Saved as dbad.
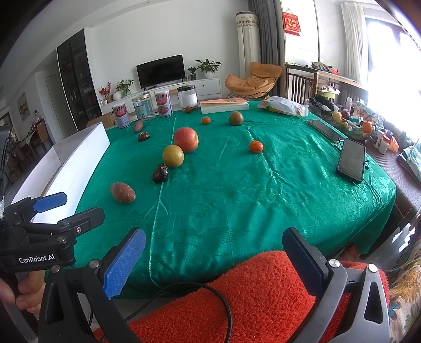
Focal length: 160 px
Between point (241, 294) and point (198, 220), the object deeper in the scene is point (198, 220).
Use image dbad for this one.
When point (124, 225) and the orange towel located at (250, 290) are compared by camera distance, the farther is point (124, 225).
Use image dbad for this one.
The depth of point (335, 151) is 37 centimeters.
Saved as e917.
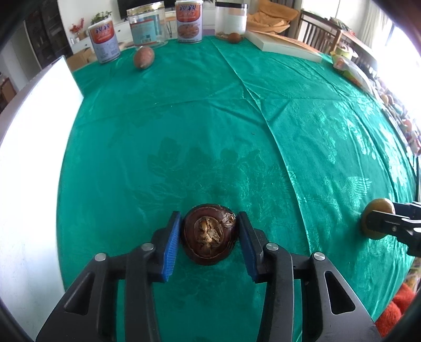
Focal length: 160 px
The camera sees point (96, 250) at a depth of 11 centimeters.
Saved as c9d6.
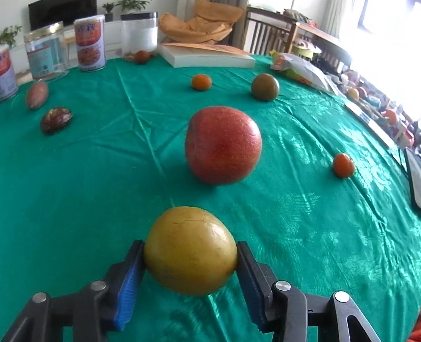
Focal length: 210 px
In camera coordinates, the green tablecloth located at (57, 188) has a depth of 16 centimeters.
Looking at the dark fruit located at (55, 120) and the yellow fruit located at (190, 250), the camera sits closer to the yellow fruit.
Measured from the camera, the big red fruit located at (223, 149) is 15 centimeters away.
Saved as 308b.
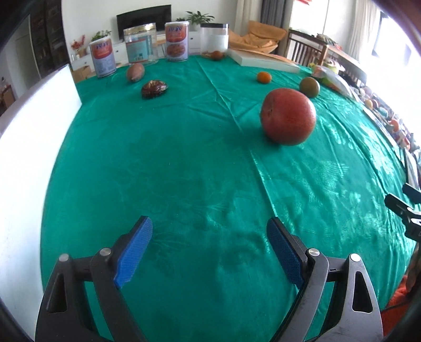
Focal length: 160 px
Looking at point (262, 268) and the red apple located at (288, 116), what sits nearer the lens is point (262, 268).
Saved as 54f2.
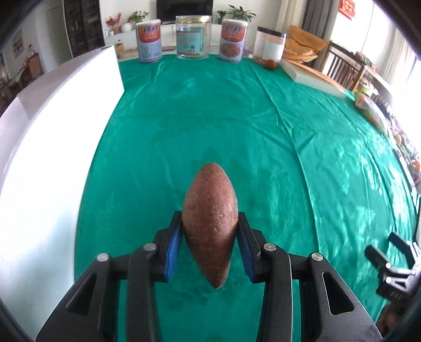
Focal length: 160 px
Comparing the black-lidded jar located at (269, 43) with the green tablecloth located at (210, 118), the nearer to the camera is the green tablecloth.
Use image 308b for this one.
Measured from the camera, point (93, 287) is 8 centimeters away.
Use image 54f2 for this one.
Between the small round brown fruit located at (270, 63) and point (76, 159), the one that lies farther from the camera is the small round brown fruit located at (270, 63).
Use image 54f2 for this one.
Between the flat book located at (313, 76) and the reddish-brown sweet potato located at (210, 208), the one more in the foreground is the reddish-brown sweet potato.
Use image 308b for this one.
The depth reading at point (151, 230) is 11 centimeters.
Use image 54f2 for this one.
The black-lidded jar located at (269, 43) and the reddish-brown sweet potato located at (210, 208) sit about 45 centimeters from each other.
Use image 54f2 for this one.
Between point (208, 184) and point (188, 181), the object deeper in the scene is point (188, 181).
